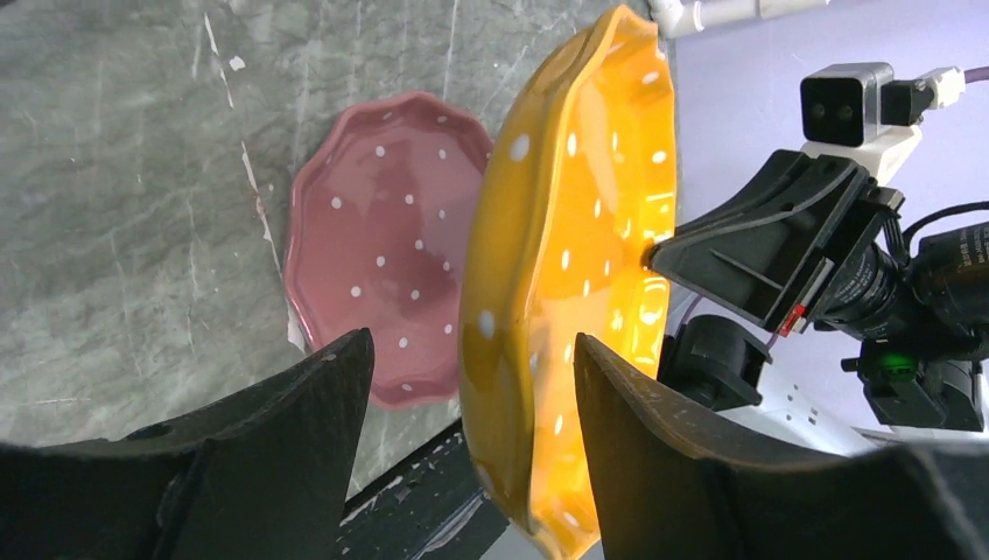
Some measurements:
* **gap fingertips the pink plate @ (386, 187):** 184 mm
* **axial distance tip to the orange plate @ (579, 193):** 63 mm
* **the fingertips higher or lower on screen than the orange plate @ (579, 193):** Lower
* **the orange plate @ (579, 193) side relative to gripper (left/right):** Right
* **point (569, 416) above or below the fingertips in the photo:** Below
